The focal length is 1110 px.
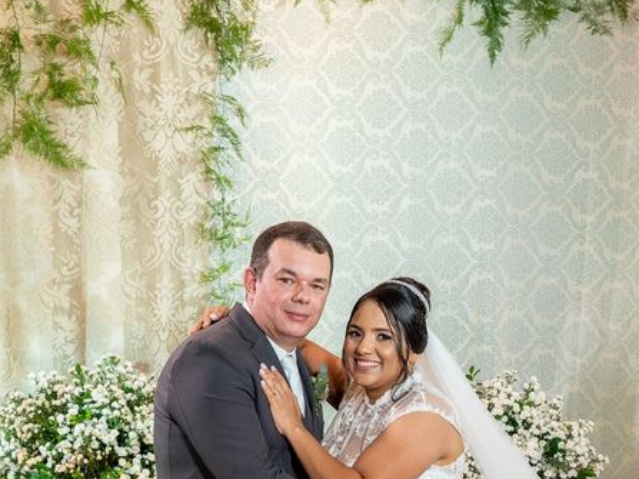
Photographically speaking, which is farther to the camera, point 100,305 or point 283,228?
point 100,305

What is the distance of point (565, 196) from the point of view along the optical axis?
5329mm

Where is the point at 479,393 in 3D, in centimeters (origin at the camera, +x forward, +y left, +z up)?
(457, -66, -63)

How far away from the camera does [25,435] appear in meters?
4.14

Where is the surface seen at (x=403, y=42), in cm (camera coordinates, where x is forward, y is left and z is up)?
(508, -39, 91)

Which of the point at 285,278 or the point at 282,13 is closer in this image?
the point at 285,278

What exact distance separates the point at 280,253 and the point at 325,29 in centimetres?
216

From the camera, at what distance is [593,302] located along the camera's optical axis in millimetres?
5386

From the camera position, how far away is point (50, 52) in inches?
181

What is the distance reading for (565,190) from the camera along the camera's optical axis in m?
5.33

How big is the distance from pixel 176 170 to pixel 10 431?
1291mm

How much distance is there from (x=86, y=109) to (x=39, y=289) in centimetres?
78

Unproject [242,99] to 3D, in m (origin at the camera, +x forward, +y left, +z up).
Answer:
(4.88, 0.34, 0.62)

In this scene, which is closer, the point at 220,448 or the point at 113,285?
the point at 220,448

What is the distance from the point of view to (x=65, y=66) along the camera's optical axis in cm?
463

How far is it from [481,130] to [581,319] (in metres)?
1.04

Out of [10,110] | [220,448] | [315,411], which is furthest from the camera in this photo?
[10,110]

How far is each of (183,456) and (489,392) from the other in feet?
6.31

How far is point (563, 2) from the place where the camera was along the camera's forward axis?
17.3 ft

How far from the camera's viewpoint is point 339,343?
5.02 metres

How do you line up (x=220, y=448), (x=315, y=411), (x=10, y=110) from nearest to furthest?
(x=220, y=448)
(x=315, y=411)
(x=10, y=110)

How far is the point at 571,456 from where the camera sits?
450cm

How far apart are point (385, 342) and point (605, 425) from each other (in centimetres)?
252
